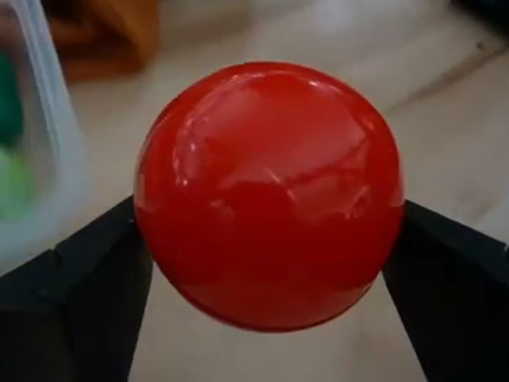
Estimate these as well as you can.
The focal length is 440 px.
[request] In the real world, how wide is the ball? Use a full sentence.
[reply] The real width of the ball is roughly 4.8 cm.
